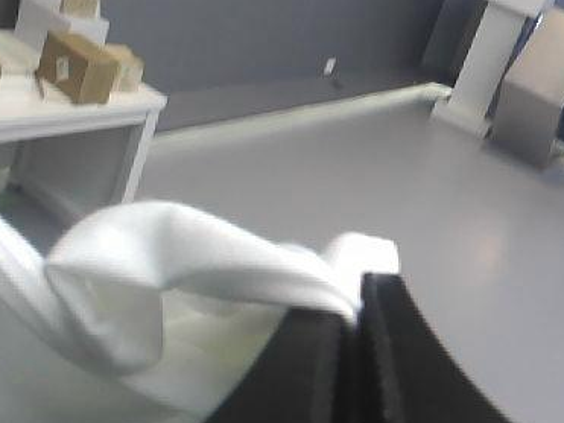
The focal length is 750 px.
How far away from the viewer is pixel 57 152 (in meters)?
2.721

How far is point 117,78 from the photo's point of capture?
2280 millimetres

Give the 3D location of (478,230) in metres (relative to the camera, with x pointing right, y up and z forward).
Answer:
(0.953, -0.094, 3.624)

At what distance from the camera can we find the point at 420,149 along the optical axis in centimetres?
447.5

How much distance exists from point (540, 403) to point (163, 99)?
1.584m

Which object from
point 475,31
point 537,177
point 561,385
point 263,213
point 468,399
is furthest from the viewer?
point 475,31

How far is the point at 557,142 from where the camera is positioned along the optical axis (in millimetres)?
4932

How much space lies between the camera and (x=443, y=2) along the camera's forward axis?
5.838m

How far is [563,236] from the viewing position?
12.764 ft

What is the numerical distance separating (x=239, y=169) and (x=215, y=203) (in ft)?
1.317

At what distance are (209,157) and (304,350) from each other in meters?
3.430

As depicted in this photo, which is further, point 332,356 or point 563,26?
point 563,26

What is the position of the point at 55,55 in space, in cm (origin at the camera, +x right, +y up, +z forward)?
(-65.4, 45.3, 220.1)

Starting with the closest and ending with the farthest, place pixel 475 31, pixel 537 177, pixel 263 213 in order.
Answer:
pixel 263 213, pixel 537 177, pixel 475 31

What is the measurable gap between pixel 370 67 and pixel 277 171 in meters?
2.053

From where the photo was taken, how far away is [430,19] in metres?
5.768

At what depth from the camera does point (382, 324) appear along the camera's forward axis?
3.94 inches

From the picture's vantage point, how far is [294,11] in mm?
4181

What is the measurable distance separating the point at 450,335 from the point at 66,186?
146.1cm

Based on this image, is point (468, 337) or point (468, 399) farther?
point (468, 337)

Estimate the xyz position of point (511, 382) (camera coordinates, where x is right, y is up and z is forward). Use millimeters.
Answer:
(773, -572, 2563)

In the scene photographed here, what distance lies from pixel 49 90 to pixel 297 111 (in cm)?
233.9

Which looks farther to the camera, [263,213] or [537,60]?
[537,60]
